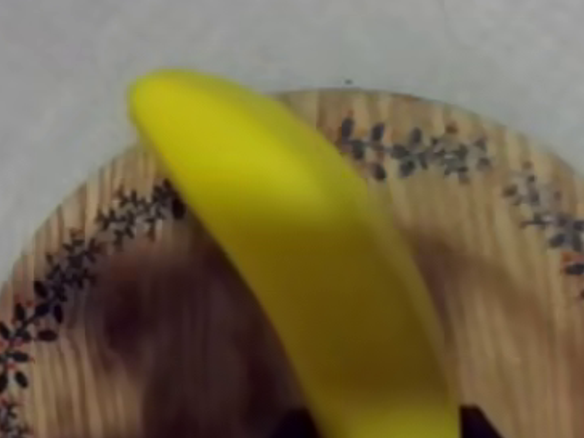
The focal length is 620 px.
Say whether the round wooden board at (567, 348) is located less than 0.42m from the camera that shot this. Yes.
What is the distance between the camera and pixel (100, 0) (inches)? 10.6in.
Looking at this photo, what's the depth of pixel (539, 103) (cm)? 24.5cm.
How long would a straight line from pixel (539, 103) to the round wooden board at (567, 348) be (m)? 0.104m.
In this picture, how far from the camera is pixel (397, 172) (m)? 0.237m.
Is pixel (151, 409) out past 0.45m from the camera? No.
